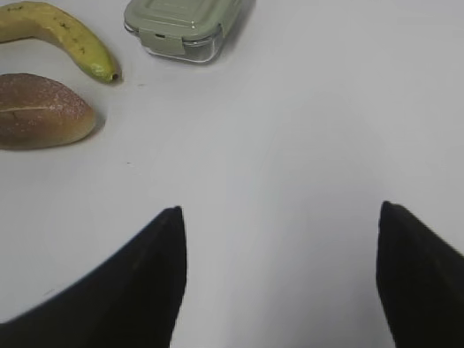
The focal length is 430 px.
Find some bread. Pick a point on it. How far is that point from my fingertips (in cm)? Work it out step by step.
Where the fingertips would meet: at (280, 236), depth ~ 12.1 cm
Bread: at (41, 110), depth ~ 37.8 cm
Forward = object depth - fingertip depth = 37.8 - 12.1 = 25.7 cm
Right of the fingertips ~ -20.9 cm
Down from the fingertips ~ -5.5 cm
Straight-line distance = sqrt(forward**2 + right**2 + down**2) = sqrt(25.7**2 + (-20.9)**2 + (-5.5)**2) = 33.6 cm
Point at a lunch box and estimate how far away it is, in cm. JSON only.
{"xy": [187, 3], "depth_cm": 44.4}
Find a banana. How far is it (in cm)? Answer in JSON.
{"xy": [62, 30], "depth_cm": 46.0}
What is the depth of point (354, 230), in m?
0.36
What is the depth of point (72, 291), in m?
0.08
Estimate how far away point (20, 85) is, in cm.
38.0
